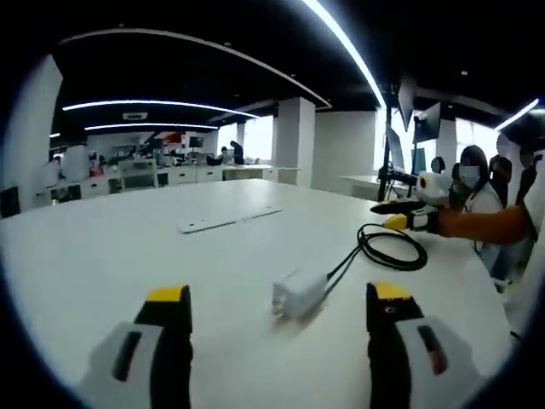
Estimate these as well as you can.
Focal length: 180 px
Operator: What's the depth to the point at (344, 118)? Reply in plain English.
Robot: From the lens, the point at (344, 118) is about 4.64 m away.
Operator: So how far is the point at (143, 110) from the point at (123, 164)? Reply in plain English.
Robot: Measured in 3D, the distance from the point at (143, 110) to the point at (123, 164) is 4.04 m.
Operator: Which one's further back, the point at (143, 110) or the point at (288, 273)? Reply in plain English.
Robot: When the point at (143, 110) and the point at (288, 273) are compared by camera distance, the farther is the point at (143, 110).
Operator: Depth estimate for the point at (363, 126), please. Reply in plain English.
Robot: The distance from the camera to the point at (363, 126) comes out to 4.29 m.
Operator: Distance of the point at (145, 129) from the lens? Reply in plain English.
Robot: From the viewpoint of this photo, the point at (145, 129) is 4.61 m away.
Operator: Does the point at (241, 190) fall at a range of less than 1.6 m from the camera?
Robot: Yes.
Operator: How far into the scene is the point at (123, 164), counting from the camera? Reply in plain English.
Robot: As far as I can tell, the point at (123, 164) is 1.36 m from the camera.
